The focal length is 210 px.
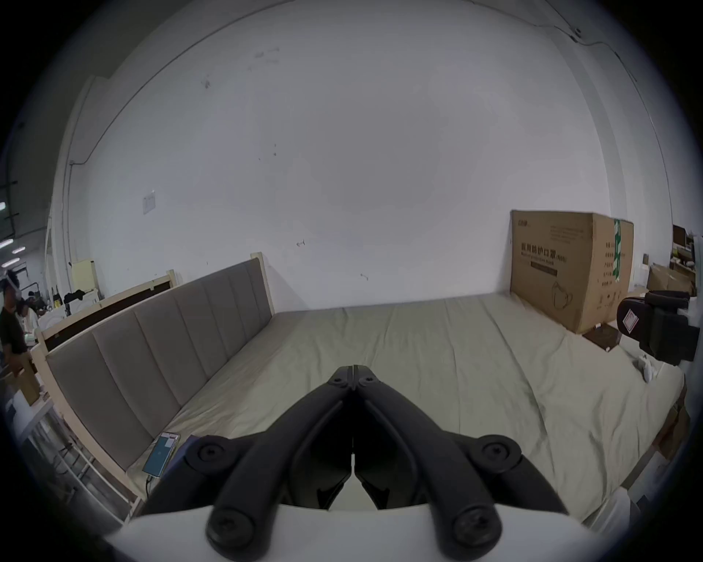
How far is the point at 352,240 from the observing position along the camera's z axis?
1.098 meters

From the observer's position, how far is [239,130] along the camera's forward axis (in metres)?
0.952

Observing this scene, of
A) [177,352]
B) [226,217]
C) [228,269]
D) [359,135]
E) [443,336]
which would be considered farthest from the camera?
[226,217]

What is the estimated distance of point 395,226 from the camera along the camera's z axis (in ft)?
3.466

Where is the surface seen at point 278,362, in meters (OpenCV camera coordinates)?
(-0.277, 0.301, 0.717)

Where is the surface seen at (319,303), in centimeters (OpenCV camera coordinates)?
(-19.0, 12.6, 121.5)

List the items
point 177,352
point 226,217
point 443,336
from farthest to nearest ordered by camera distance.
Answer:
1. point 226,217
2. point 443,336
3. point 177,352

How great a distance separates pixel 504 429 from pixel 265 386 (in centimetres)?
67.9

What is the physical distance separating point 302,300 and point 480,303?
100.6cm

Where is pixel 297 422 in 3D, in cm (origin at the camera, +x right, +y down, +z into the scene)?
(-1.9, 5.0, 6.2)

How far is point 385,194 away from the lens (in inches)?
39.91

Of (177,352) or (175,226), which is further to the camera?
(175,226)

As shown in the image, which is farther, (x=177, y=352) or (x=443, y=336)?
(x=443, y=336)

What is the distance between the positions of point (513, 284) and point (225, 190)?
188.2 cm

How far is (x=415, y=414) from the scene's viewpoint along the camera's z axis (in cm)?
6.4

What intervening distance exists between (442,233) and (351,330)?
2.280ft

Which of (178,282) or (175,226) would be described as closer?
(175,226)

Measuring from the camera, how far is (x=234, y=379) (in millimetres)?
610

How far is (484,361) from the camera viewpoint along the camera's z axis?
553mm

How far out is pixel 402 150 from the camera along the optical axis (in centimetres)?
93.3

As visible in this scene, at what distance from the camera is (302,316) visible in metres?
1.128

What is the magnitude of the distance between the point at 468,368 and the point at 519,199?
1.067 meters

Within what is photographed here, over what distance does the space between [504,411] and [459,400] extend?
127 mm
